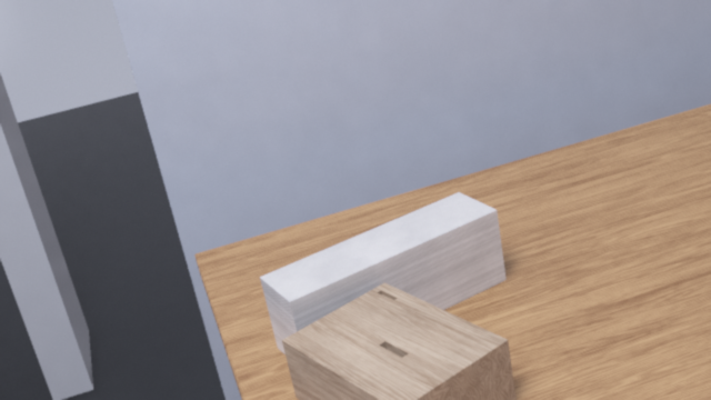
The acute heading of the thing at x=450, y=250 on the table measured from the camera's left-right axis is 30 degrees.
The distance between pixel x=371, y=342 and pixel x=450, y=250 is 7 inches.
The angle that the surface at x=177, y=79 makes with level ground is 90 degrees.
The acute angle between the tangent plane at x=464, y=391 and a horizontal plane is 90 degrees.
